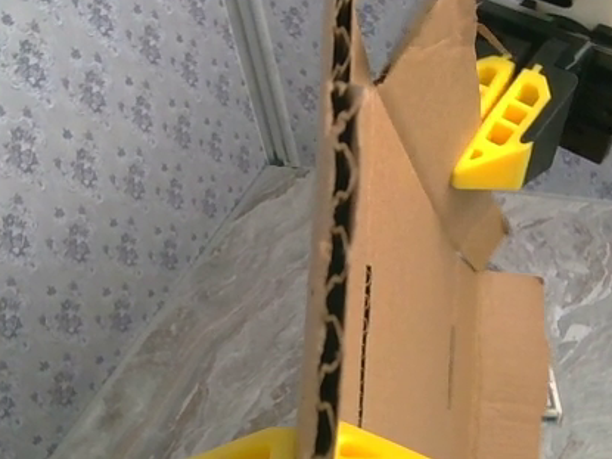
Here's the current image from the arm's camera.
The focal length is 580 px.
**The spot at pixel (456, 185) — depth?**
Estimated at 28.8cm.

**which one is more distant the spot at pixel (171, 102) or the spot at pixel (249, 81)**
The spot at pixel (249, 81) is more distant.

**How much distance separates the camera from the spot at pixel (490, 233)?**
I'd say 39.8cm.

**Along the viewing direction, how far away is the spot at pixel (609, 96)?**
I'd estimate 29.3cm.

